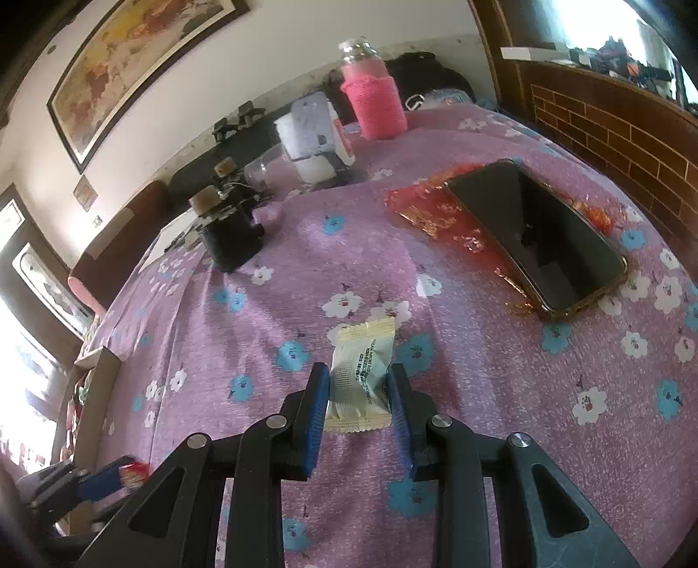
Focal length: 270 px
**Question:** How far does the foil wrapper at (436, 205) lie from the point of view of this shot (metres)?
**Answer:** approximately 0.202 metres

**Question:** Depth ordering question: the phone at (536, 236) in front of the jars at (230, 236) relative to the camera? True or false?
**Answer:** true

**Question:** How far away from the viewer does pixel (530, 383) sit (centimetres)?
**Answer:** approximately 10.3 centimetres

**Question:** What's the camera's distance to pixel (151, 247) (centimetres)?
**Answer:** approximately 56.6 centimetres

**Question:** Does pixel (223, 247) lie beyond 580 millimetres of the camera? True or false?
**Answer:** false

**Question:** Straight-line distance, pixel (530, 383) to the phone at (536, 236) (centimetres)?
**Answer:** approximately 9.7 centimetres

